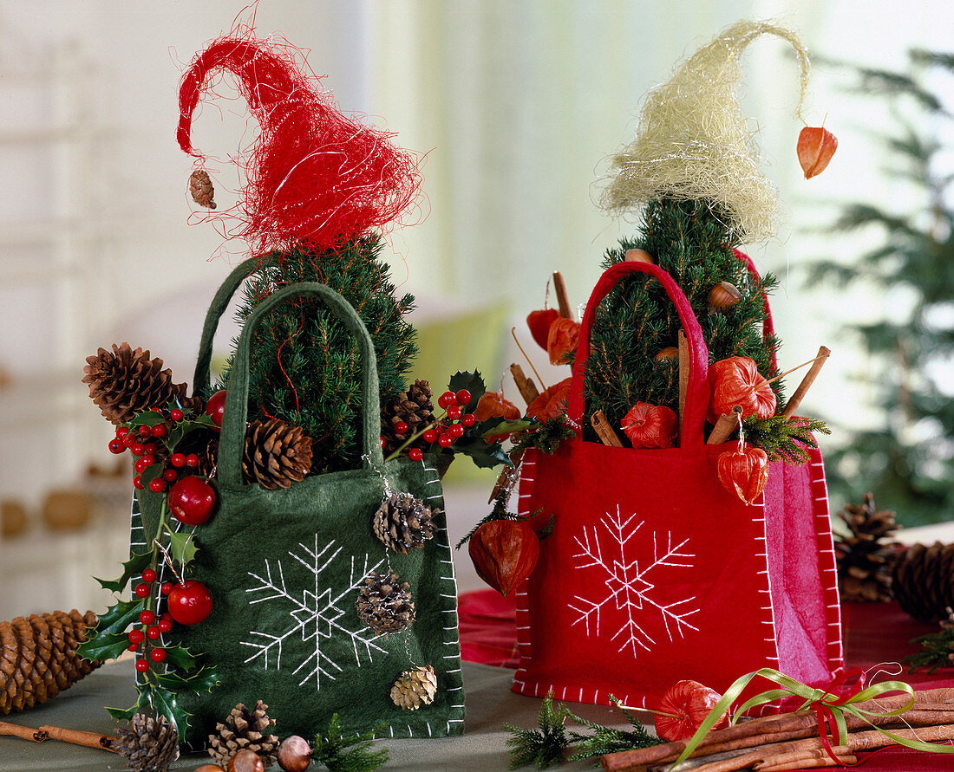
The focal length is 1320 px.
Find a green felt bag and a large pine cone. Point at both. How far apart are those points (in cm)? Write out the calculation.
Green felt bag: pixel (311, 574), depth ≈ 79.3 cm
Large pine cone: pixel (131, 383), depth ≈ 79.9 cm
Gap in the image plane ≈ 15.9 cm
Depth gap = 79.9 - 79.3 = 0.6 cm
Distance = √(gap in the image plane² + depth gap²) = √(15.9² + 0.6²) = 15.9 cm
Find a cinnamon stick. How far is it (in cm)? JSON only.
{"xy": [806, 382], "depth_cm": 87.6}
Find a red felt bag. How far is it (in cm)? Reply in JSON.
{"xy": [669, 560], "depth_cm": 85.8}
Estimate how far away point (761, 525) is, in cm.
84.0
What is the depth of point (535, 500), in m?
0.918
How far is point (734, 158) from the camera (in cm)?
89.4
